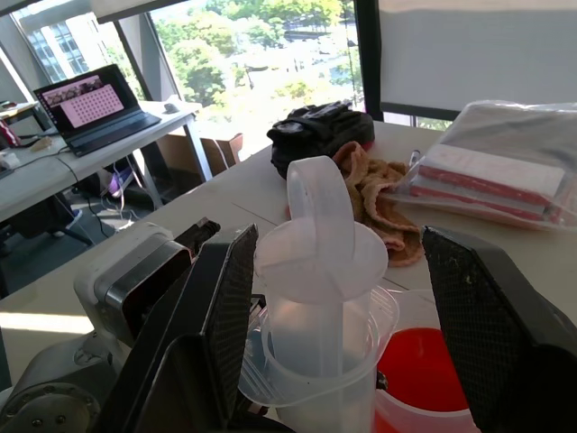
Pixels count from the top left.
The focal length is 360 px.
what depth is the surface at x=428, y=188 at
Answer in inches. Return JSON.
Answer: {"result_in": 19.2}
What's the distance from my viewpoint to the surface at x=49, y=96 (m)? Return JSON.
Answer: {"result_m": 1.213}
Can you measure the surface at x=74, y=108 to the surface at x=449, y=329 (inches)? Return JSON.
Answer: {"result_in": 58.5}
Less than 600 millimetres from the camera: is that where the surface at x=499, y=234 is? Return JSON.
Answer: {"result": true}
